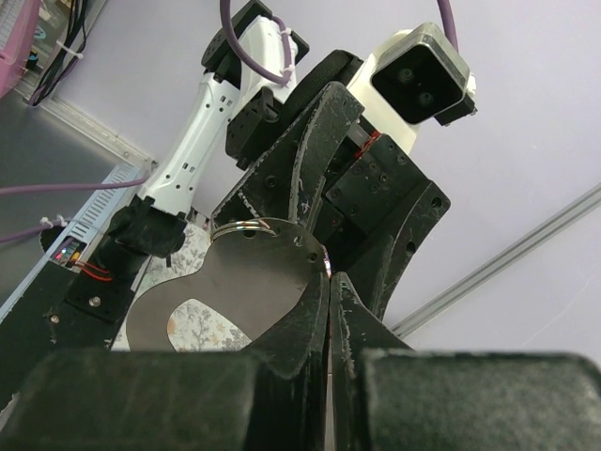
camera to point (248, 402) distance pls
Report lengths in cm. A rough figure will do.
3 centimetres.

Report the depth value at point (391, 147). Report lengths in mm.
229 millimetres.

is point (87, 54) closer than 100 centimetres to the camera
Yes.

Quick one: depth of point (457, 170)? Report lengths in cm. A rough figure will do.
88 centimetres.

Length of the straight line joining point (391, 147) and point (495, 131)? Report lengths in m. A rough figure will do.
0.71 metres.

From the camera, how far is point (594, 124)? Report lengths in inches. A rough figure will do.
32 inches.

